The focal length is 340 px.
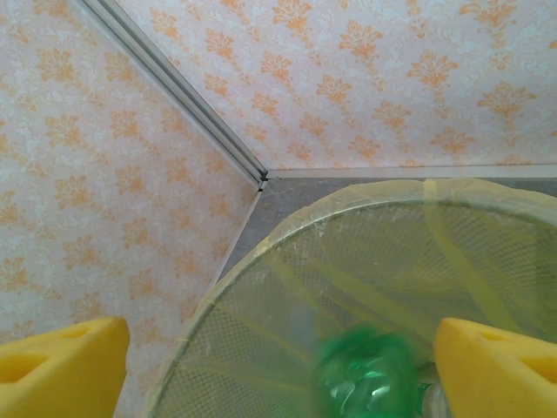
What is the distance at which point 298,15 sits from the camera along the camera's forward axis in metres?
0.42

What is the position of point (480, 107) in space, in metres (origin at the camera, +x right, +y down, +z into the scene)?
(0.251, -0.125, 0.426)

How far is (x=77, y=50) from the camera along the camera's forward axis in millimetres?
518

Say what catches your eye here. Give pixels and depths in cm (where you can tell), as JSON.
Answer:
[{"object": "bin", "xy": [261, 252], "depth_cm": 21.6}, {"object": "blurred green bottle", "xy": [365, 379]}]

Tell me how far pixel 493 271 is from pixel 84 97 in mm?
585

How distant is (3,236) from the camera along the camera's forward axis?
46.2 cm

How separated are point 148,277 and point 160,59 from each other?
1.280 feet

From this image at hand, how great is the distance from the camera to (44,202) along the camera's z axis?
0.50 metres

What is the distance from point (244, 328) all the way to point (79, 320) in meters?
0.45

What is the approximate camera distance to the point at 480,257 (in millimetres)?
178

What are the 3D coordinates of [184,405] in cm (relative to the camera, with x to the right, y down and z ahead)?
(-5.9, 12.0, 20.3)

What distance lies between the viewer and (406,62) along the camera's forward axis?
41.8 centimetres

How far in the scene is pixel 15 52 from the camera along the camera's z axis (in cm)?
46.3

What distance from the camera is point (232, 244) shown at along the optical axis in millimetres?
705

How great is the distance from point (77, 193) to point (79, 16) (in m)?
0.27

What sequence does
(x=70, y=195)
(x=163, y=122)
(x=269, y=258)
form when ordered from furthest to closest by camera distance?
(x=163, y=122) > (x=70, y=195) > (x=269, y=258)

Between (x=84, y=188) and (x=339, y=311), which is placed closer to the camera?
(x=339, y=311)

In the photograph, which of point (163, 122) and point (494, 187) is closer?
point (494, 187)
